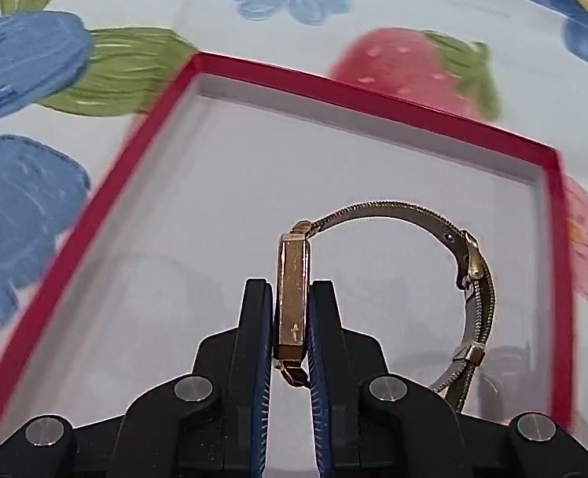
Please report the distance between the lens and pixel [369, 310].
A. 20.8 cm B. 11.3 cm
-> A
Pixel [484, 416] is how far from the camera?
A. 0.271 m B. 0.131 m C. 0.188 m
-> C
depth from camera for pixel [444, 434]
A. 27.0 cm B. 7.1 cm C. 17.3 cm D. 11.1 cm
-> B
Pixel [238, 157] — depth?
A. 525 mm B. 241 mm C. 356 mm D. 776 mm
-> B
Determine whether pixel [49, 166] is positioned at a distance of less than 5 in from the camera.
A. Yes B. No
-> B
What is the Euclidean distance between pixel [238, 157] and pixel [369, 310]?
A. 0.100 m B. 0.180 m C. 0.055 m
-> A
